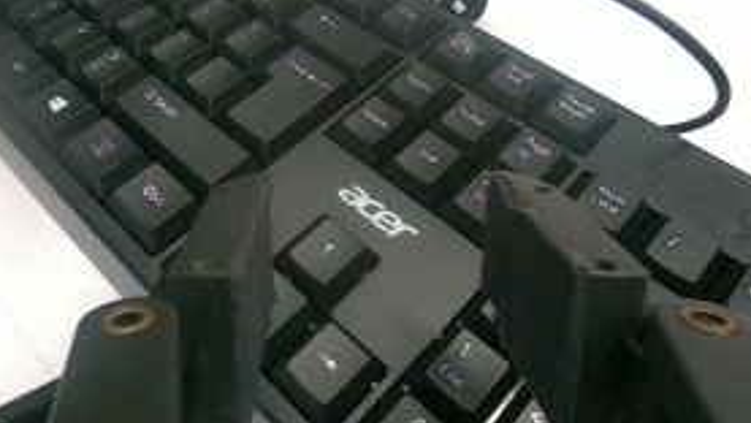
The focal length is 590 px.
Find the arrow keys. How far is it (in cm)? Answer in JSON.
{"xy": [329, 253], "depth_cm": 14.0}
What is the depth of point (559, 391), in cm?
7.4
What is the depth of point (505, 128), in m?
0.161
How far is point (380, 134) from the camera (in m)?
0.159
